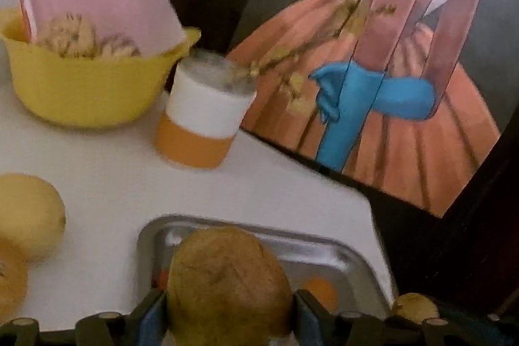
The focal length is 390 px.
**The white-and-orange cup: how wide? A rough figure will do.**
Roughly 0.08 m.

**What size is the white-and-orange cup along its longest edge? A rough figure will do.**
Roughly 0.12 m.

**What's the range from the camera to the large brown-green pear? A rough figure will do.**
Roughly 0.12 m.

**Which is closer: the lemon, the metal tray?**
The lemon.

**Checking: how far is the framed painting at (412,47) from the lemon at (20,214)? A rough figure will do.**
Roughly 0.69 m.

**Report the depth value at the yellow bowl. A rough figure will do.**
Roughly 0.32 m.

